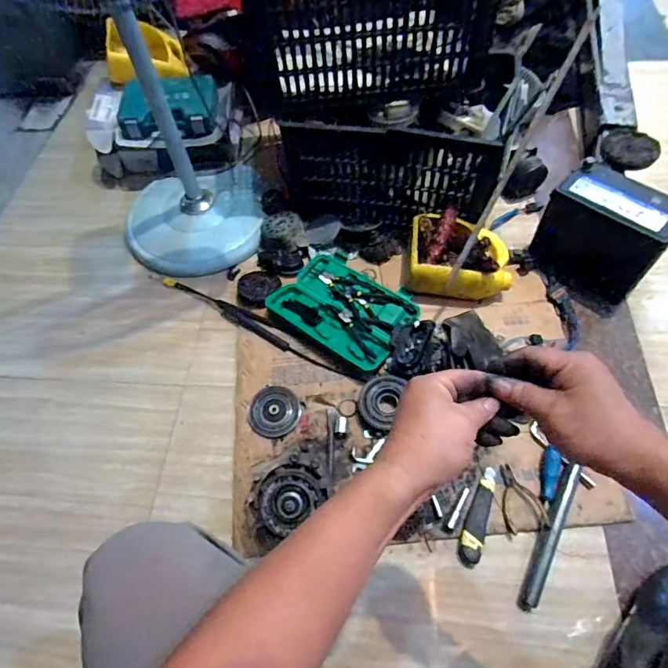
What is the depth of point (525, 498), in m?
0.773
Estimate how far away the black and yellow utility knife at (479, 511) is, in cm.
78.0
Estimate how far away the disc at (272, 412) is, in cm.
91.0
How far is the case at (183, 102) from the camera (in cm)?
119.9
